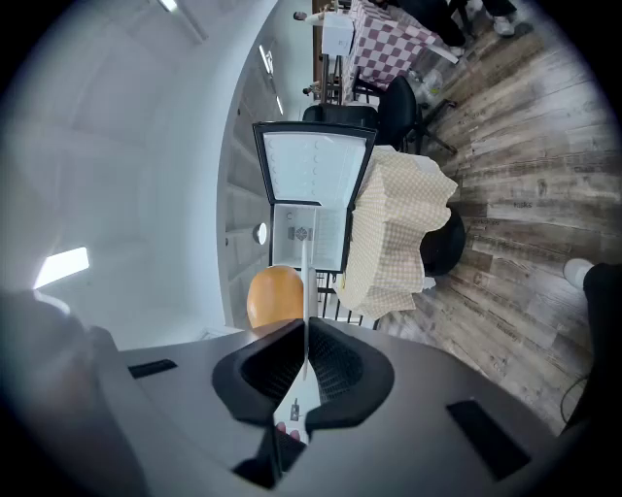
Question: need distance the fridge at <309, 204> to the spot at pixel <318, 244>
Answer: 0.368 m

Question: Depth estimate for the fridge at <309, 204>, please.
Answer: 0.773 m

Question: How much distance separates the camera from the spot at pixel <311, 204>?
Answer: 0.773 m

Question: Find the distance between the spot at pixel <187, 306> and the spot at pixel <342, 170>.
Answer: 2.755 m

Question: Between the spot at pixel <187, 306> and the spot at pixel <342, 170>, which is further from where the shot was taken?
Answer: the spot at pixel <187, 306>

Question: Distance of the spot at pixel <328, 236> relative to the spot at pixel <355, 160>?
Answer: 0.593 m

Question: Please report the distance between the lens and the spot at pixel <328, 236>.
Answer: 1.056 m

